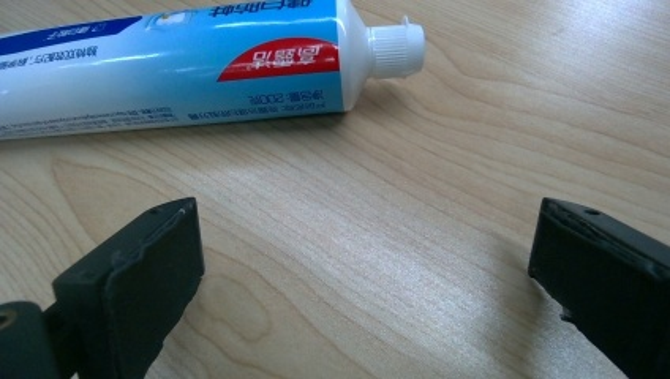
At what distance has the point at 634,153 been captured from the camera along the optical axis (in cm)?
11.8

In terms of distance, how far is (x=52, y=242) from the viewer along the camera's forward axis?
4.37 inches

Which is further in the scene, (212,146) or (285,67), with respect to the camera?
(212,146)

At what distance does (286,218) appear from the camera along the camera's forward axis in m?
0.11

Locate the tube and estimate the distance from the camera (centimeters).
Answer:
(196, 60), 10.4 centimeters

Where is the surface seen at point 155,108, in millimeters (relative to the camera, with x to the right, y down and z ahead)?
(-59, -27, 112)

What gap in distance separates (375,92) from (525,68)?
0.06 meters

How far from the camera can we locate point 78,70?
107 mm

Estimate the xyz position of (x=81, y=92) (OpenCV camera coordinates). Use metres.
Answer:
(-0.081, -0.031, 0.109)

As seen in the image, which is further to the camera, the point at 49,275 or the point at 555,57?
the point at 555,57

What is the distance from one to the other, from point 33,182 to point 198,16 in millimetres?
85

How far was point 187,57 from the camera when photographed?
0.343 ft

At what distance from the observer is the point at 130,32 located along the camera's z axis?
4.22 inches

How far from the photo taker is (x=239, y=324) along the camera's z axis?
0.10 meters

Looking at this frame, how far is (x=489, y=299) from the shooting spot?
0.10 m

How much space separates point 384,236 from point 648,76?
125mm

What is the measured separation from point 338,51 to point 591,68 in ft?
0.35
